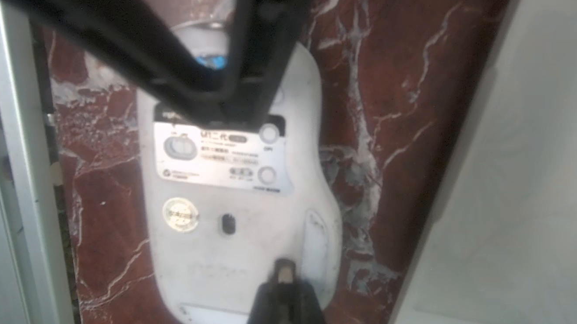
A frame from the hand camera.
In the left-right direction, how far is the laptop from the fingers (centimetres)? Tell me briefly. Answer: My estimate is 10.7 cm to the right.
In the left-right direction, how far is the white wireless mouse from the fingers (centimetres)? Tell me briefly. Answer: My estimate is 1.4 cm to the left.
By how much should the gripper move forward to bring its tips level with the laptop (centimetres)? Tell me briefly. Answer: Around 1.5 cm forward.
How far from the camera would you say the white wireless mouse is (centimetres)? Tell me briefly. Answer: About 8.8 cm.
Determine the vertical component, in the gripper camera image, of the laptop's offset from the gripper's pointing line. Use centimetres. Tell me briefly. Answer: Nudge it 2.0 cm down.
Please tell me if, in the camera image, the end effector must shift up or down to be aimed at the white wireless mouse. Tell me briefly. Answer: Needs to go up.
